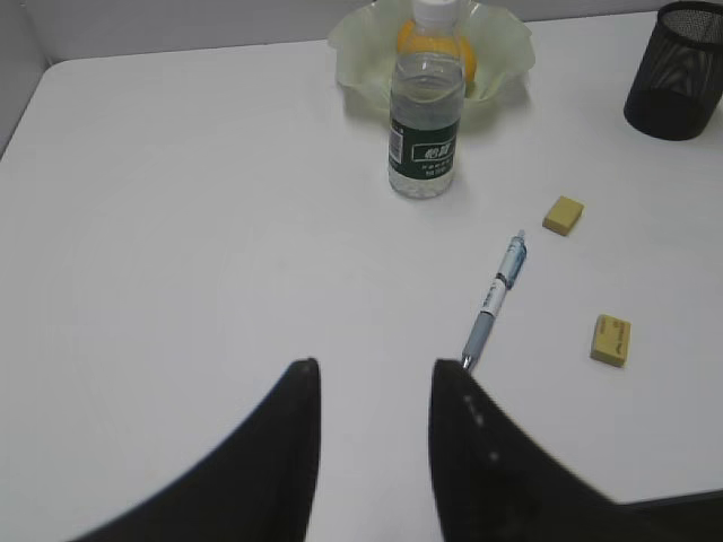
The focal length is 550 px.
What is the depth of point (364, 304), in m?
0.426
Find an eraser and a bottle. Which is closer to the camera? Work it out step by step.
Eraser: at (566, 211), depth ≈ 47.0 cm
Bottle: at (427, 81), depth ≈ 42.0 cm
Compare the depths: 42.0 < 47.0
Closer: bottle
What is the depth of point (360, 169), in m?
0.530
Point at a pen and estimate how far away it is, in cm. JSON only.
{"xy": [515, 254], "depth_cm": 44.6}
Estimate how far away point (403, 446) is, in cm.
35.3
